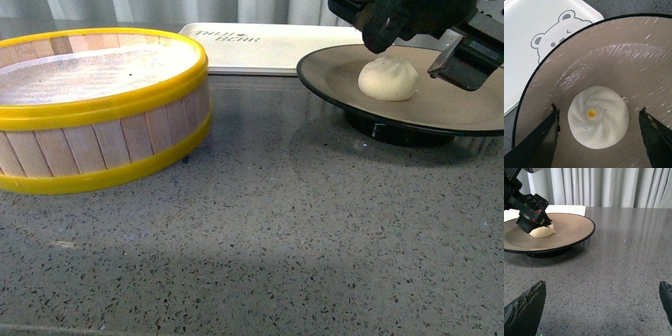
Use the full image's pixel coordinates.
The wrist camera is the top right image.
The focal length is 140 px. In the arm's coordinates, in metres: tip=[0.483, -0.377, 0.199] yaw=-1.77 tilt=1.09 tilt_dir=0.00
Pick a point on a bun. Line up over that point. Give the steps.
Bun: pixel (598, 117)
Spot straight below the gripper: (602, 122)
Offset right in the image ≈ -0.003 m
Offset up in the image ≈ 0.004 m
Image right, in the arm's axes = (cos(yaw), sin(yaw)) = (cos(-1.77), sin(-1.77)) = (-0.198, -0.980)
Image up, in the arm's axes = (-sin(yaw), cos(yaw)) = (0.980, -0.198)
Move = offset right · image right + offset up · image up = -0.003 · (-0.198, -0.980) + 0.004 · (0.980, -0.198) = (0.005, 0.002) m
New position = tip + move = (0.483, -0.377) + (0.005, 0.002) = (0.488, -0.375) m
Length of the move = √(0.005² + 0.002²) = 0.005 m
Lined up to begin with (within 0.02 m)? 0.005 < 0.02, so yes
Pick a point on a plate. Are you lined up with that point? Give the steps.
Plate: pixel (648, 63)
Spot straight below the gripper: (602, 122)
Offset right in the image ≈ 0.049 m
Offset up in the image ≈ 0.062 m
Image right, in the arm's axes = (cos(yaw), sin(yaw)) = (cos(-1.77), sin(-1.77)) = (-0.198, -0.980)
Image up, in the arm's axes = (-sin(yaw), cos(yaw)) = (0.980, -0.198)
Move = offset right · image right + offset up · image up = 0.049 · (-0.198, -0.980) + 0.062 · (0.980, -0.198) = (0.051, -0.060) m
New position = tip + move = (0.483, -0.377) + (0.051, -0.060) = (0.534, -0.437) m
Length of the move = √(0.051² + (-0.060)²) = 0.079 m
Lined up (within 0.02 m)? 0.079 ≥ 0.02, so no
